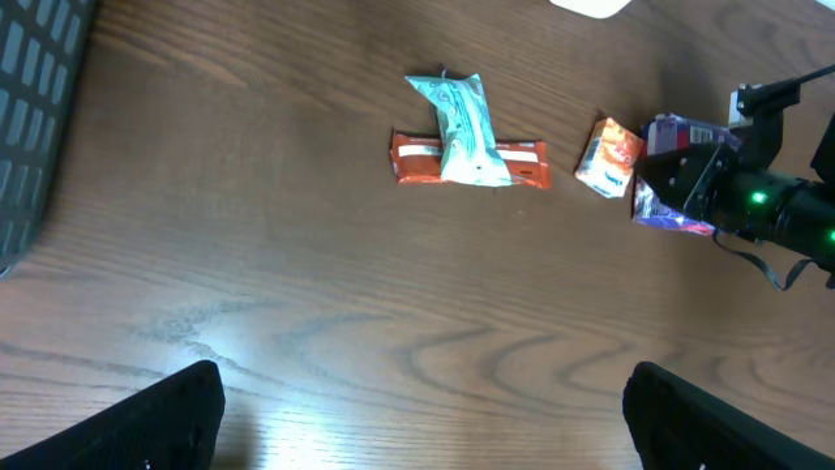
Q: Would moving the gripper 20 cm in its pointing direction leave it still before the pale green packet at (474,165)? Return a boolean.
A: True
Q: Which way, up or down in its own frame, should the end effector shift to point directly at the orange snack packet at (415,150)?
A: Move the gripper down.
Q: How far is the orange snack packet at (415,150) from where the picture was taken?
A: It's roughly 40.2 cm from the lens.
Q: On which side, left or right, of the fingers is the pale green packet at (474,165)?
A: The pale green packet at (474,165)? right.
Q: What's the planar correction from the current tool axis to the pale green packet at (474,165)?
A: It's 4.8 cm to the right and 3.7 cm down in the gripper's frame.
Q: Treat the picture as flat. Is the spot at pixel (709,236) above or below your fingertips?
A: In the picture, the spot at pixel (709,236) is above the fingertips.
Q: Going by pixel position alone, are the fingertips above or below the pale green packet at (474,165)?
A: In the image, the fingertips are below the pale green packet at (474,165).
